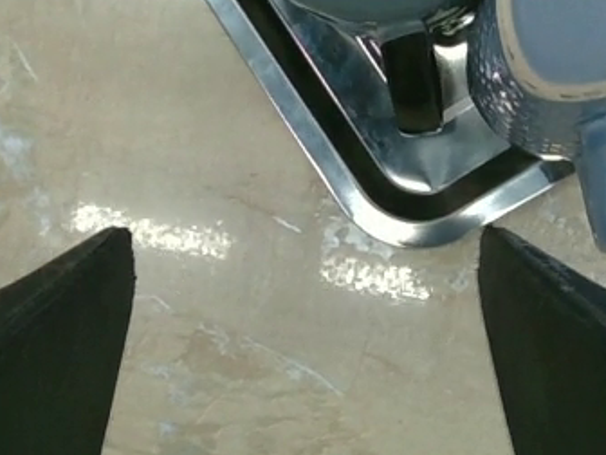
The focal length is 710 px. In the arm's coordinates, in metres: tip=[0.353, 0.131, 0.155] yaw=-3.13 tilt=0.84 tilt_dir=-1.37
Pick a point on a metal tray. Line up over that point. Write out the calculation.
Metal tray: pixel (424, 190)
Going straight down, the gripper lands at: (379, 182)
Offset right in the picture ≈ 0.018 m
Offset up in the picture ≈ -0.002 m
Picture right, in the arm's axes = (cos(yaw), sin(yaw)) = (cos(-3.13), sin(-3.13)) = (-1.000, -0.012)
Picture up, in the arm's axes = (-sin(yaw), cos(yaw)) = (0.012, -1.000)
Move = offset right * picture right + offset up * picture up = 0.018 * (-1.000, -0.012) + (-0.002) * (0.012, -1.000) = (-0.018, 0.002) m
Goal = tip + move = (0.353, 0.131) + (-0.018, 0.002) = (0.335, 0.133) m
Length of the move = sqrt((-0.018)^2 + 0.002^2) = 0.018 m
Lined up before the move (within 0.02 m)? 0.018 < 0.02, so yes
